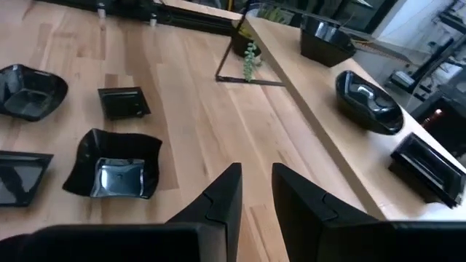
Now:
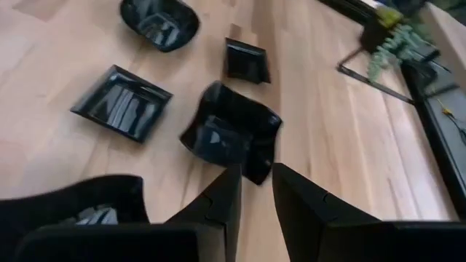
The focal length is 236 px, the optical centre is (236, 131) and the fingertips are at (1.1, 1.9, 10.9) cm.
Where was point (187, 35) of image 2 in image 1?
[56, 99]
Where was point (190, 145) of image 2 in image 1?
[76, 190]
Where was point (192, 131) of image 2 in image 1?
[80, 178]
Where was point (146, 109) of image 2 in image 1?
[30, 176]
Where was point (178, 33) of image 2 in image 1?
[50, 99]
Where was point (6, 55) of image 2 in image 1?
out of view
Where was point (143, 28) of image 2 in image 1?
[8, 106]
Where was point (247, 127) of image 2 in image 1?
[136, 156]
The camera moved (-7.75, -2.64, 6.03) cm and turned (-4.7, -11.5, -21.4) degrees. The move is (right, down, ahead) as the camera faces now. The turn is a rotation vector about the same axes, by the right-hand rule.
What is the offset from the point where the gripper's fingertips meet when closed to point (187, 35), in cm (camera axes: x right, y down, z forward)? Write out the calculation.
In image 1: (56, 99)
Lens distortion: small
Without the rotation = (56, 99) rotated by (4.7, 11.5, 21.4) degrees = (142, 34)
Parallax in x = 142 - 187 = -45 px
Pixels from centre = 142 - 236 = -94 px
Depth = (focal length * move right - pixels from centre * move ahead) / parallax = (236 * (-7.75) - (-94) * 6.03) / (-45) = (-1829 - (-566.82)) / (-45) = -1262.18 / (-45) = 28.0 cm
Right of the camera = (x - centre x) * depth / focal length = (187 - 236) * 28.0 / 236 = -5.8 cm
Down from the camera = (y - centre y) * depth / focal length = (35 - 131) * 28.0 / 236 = -11.4 cm
Offset = (right, down, depth) - fingertips = (-5.8, -11.4, 28.0) - (1.1, 1.9, 10.9) = (-6.9, -13.3, 17.1) cm
Would the fingertips close on that exact spot? no
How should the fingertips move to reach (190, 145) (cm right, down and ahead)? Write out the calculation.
In image 1: (76, 190)
Lens distortion: small
Without the rotation = (76, 190) rotated by (4.7, 11.5, 21.4) degrees = (132, 118)
Parallax in x = 132 - 190 = -58 px
Pixels from centre = 132 - 236 = -104 px
Depth = (focal length * move right - pixels from centre * move ahead) / parallax = (236 * (-7.75) - (-104) * 6.03) / (-58) = (-1829 - (-627.12)) / (-58) = -1201.88 / (-58) = 20.7 cm
Right of the camera = (x - centre x) * depth / focal length = (190 - 236) * 20.7 / 236 = -4.0 cm
Down from the camera = (y - centre y) * depth / focal length = (145 - 131) * 20.7 / 236 = 1.2 cm
Offset = (right, down, depth) - fingertips = (-4.0, 1.2, 20.7) - (1.1, 1.9, 10.9) = (-5.1, -0.7, 9.8) cm
Would the fingertips close on that exact spot? no
